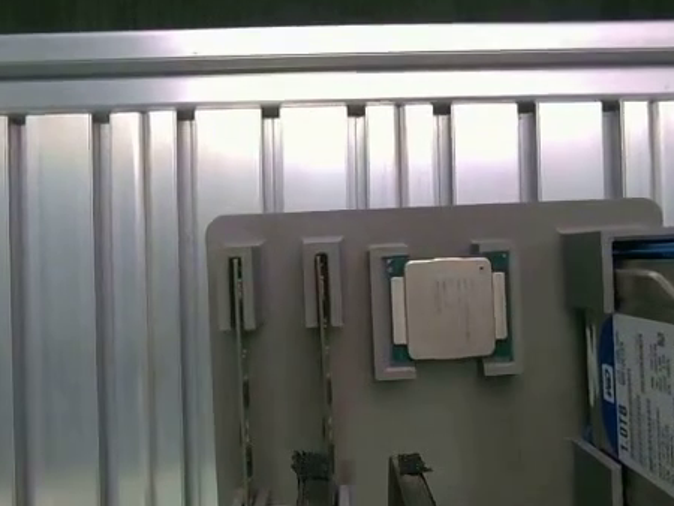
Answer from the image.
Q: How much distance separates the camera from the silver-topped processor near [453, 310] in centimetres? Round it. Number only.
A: 25
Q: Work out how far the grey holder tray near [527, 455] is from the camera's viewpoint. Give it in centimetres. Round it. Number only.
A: 27
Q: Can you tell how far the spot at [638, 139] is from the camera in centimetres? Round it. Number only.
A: 28
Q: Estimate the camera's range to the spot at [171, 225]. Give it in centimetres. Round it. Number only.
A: 28
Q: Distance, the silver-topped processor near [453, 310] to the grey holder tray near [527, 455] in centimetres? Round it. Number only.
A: 8
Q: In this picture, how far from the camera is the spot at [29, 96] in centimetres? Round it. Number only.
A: 28
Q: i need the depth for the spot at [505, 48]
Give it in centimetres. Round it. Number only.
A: 28
